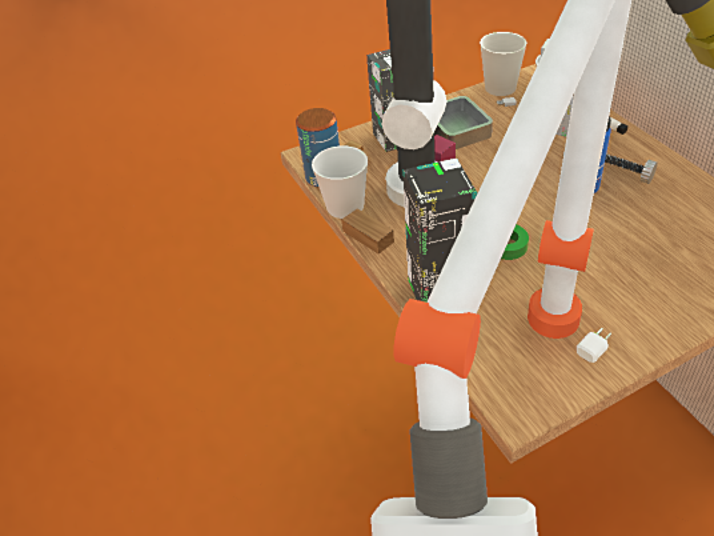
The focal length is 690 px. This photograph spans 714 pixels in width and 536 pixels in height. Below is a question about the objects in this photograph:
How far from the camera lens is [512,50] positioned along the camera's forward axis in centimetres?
134.4

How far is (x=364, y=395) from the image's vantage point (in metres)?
1.70

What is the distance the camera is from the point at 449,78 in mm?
2729

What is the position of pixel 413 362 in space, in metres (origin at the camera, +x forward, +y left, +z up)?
(0.553, -0.046, -0.075)

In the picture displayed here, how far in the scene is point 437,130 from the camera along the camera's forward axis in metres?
1.25

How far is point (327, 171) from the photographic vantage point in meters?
1.13

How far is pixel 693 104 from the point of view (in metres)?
1.22

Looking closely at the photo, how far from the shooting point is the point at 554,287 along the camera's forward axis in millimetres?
868

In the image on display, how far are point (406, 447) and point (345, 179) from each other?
0.77 m

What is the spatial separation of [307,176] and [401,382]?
717mm

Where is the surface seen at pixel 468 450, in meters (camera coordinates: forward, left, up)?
(0.538, -0.087, -0.142)

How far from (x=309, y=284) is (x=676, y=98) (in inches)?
43.15

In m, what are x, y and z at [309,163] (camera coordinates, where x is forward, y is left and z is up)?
(1.155, 0.078, 0.174)

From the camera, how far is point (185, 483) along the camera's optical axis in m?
1.58

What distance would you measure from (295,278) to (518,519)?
4.979ft

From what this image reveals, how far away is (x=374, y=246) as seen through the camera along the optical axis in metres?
1.05
